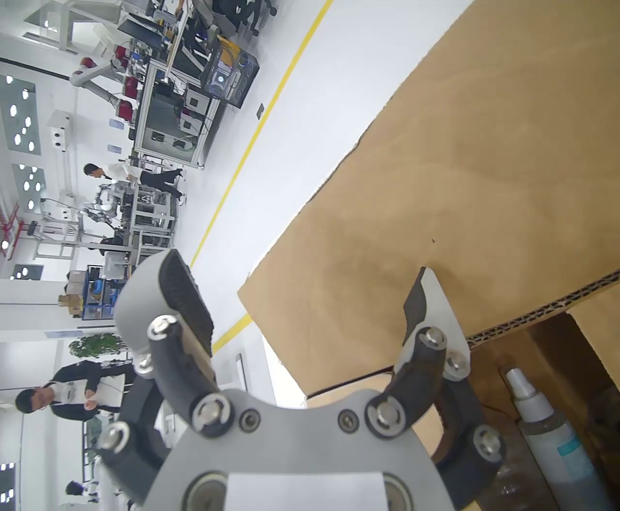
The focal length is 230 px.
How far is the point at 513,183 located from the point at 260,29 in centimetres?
332.0

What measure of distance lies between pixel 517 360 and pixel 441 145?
22.2 cm

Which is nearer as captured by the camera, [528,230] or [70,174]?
[528,230]

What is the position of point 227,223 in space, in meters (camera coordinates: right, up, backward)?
(-0.795, 0.378, -2.477)

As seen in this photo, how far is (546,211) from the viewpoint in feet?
0.29

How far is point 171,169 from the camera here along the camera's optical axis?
488.9 centimetres

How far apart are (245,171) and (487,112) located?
2.37m

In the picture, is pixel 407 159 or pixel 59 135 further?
pixel 59 135

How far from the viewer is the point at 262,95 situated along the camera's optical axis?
2100 millimetres

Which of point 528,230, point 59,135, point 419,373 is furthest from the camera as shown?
point 59,135

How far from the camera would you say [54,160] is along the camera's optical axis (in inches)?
174.31

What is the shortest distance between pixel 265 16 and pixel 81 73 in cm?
221.5

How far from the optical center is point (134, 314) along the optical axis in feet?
0.27

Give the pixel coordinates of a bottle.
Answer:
(547,435)

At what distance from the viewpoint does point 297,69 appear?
5.540 ft

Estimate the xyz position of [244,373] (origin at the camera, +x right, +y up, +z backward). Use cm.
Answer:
(-47.7, -95.9, -191.0)

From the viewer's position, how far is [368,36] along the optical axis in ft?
3.87

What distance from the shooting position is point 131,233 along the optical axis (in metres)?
4.44
